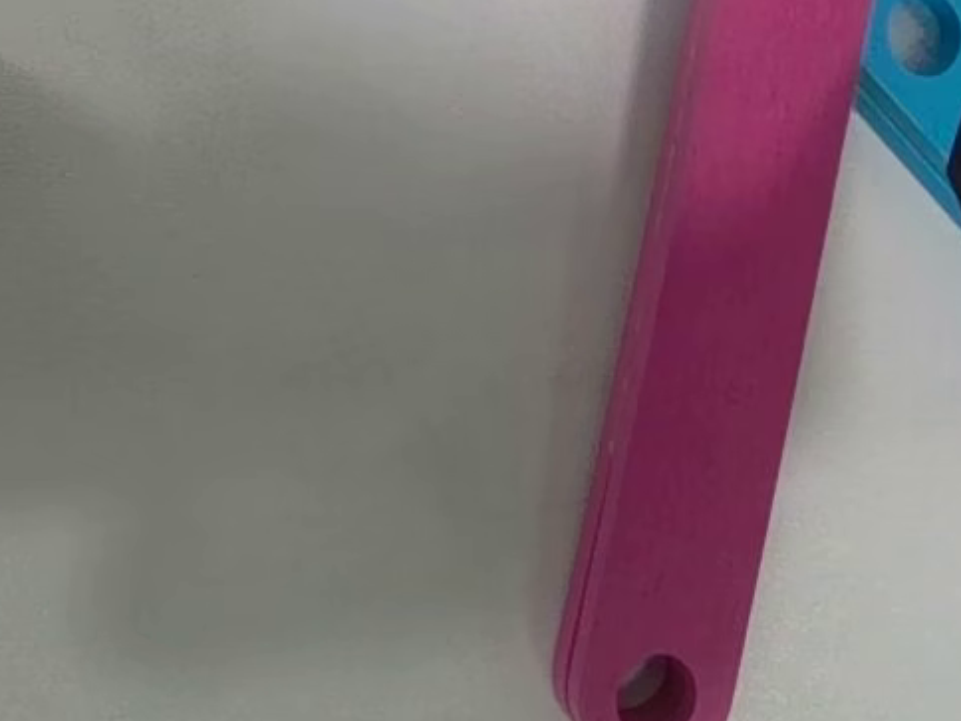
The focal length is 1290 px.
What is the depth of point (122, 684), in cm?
12.8
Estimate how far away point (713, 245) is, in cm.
13.9
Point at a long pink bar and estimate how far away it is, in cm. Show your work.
Location: (741, 205)
Endpoints: (660, 160), (832, 195)
Size in pixels = sqrt((832 - 660)**2 + (195 - 160)**2) = 176 px
Actual size ~ 2.0 cm
Distance from the camera = focal length * actual size / size in pixels = 1290 * 2.0 / 176 = 14.7 cm
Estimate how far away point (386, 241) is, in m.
0.14
